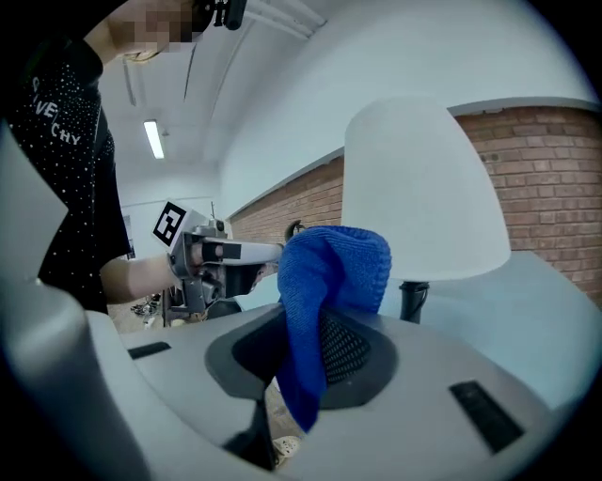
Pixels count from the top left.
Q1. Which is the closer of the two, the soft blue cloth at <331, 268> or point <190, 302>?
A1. the soft blue cloth at <331, 268>

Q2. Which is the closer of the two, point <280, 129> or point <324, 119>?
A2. point <324, 119>

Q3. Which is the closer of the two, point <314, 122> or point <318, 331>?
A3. point <318, 331>

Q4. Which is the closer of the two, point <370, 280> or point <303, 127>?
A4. point <370, 280>

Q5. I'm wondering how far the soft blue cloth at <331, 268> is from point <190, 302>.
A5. 19.8 cm

